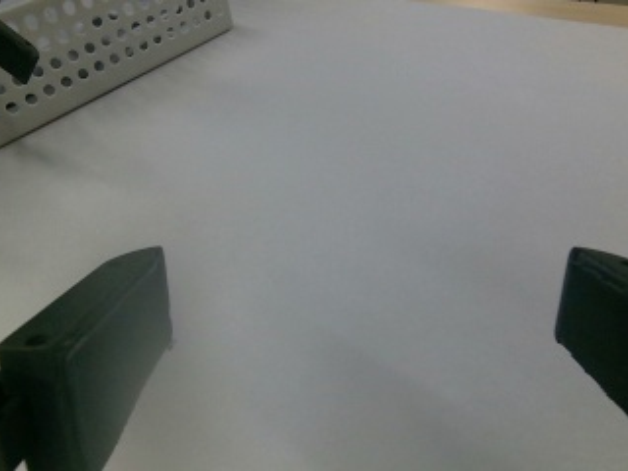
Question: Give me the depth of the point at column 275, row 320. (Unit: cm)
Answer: About 18.6 centimeters

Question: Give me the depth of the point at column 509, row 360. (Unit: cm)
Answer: About 15.7 centimeters

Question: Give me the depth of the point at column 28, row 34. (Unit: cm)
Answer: About 31.1 centimeters

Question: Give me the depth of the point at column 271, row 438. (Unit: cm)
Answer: About 15.1 centimeters

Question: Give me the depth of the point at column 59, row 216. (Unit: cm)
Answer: About 26.1 centimeters

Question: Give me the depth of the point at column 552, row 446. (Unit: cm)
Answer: About 13.6 centimeters

